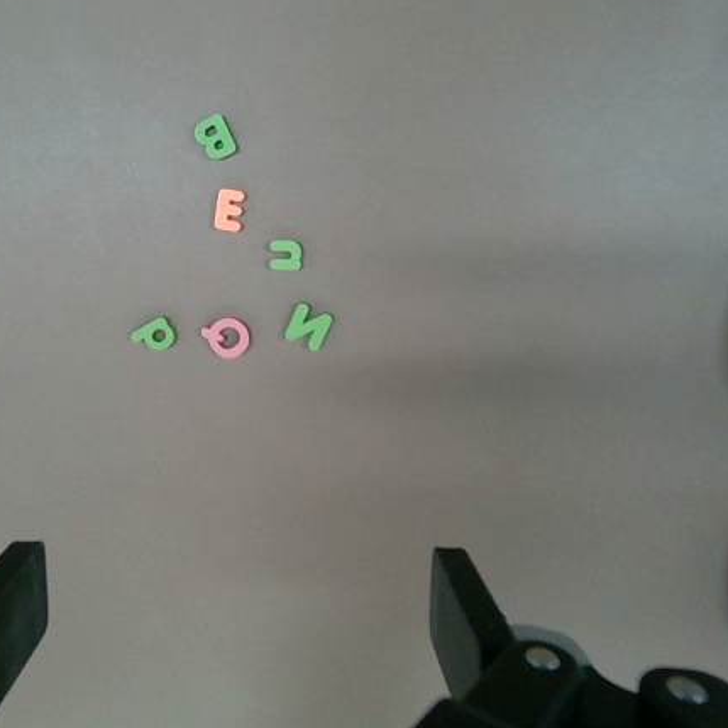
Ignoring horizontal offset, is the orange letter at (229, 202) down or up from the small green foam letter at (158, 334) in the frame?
up
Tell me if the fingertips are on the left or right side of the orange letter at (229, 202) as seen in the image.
right
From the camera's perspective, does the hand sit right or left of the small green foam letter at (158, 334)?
right
